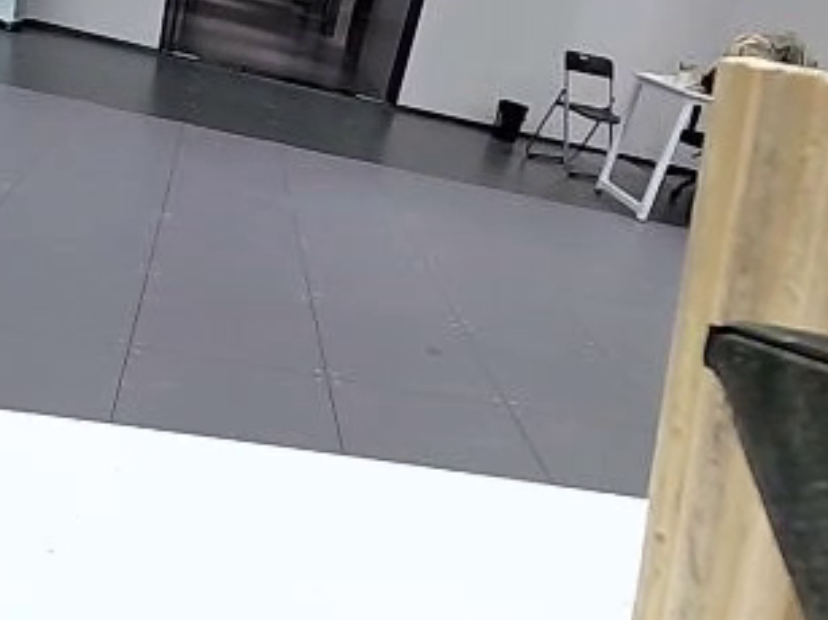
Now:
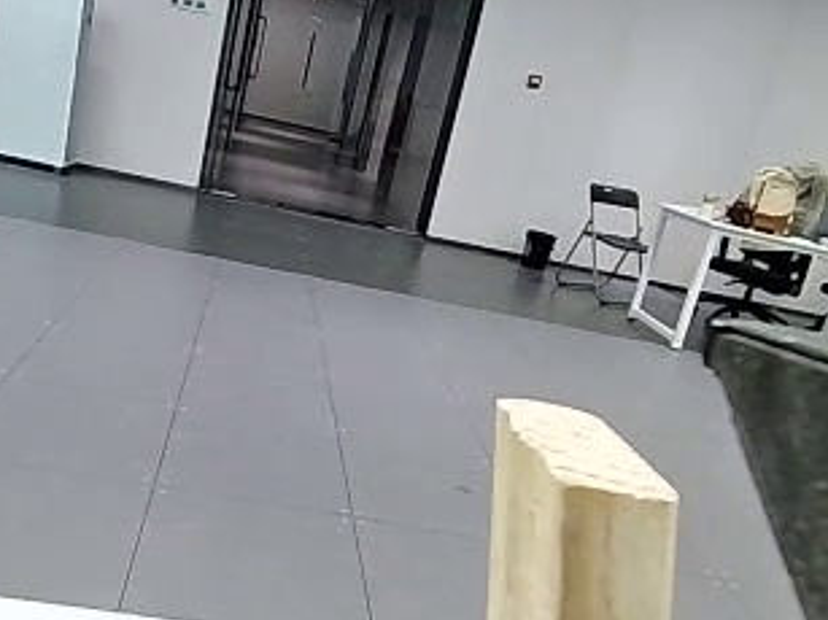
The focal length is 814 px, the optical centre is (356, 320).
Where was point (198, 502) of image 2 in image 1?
[173, 366]
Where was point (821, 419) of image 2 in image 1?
on the gripper
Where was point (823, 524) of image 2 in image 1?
on the gripper
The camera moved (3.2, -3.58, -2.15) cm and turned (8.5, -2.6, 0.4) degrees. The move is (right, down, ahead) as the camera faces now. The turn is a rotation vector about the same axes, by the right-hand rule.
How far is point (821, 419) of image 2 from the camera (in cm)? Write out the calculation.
In image 1: it moves with the camera, so can't triangulate
Depth by eye ≈ 7.5 cm
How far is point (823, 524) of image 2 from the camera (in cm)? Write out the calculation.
In image 1: it moves with the camera, so can't triangulate
Depth by eye ≈ 7.5 cm
